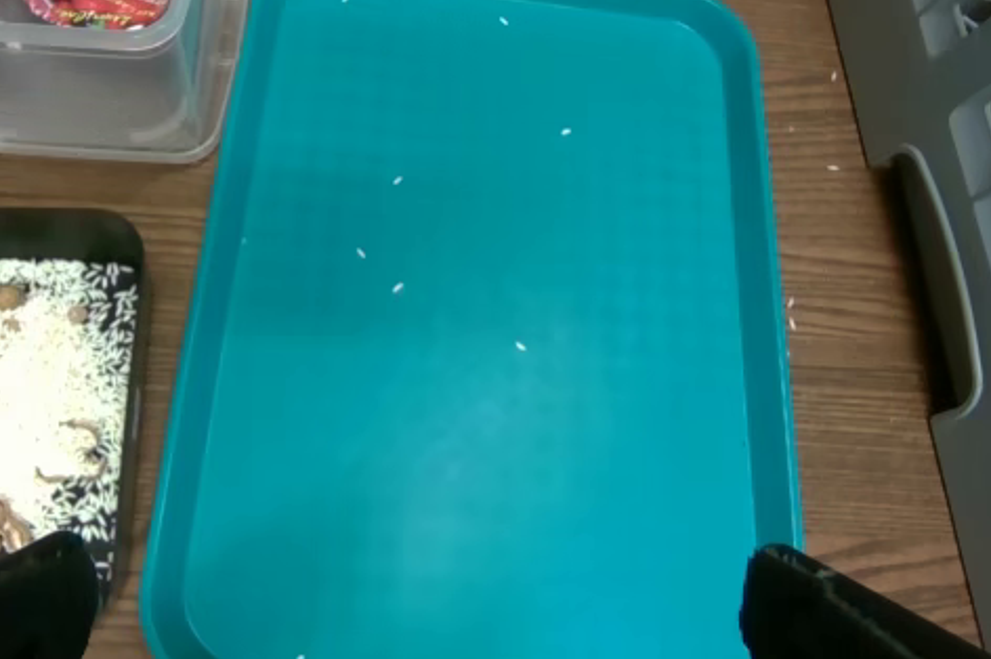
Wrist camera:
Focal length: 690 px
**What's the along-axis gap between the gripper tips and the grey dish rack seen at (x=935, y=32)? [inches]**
Approx. 13.3 in

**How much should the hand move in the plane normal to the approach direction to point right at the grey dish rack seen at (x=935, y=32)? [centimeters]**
28.4 cm right, 5.5 cm up

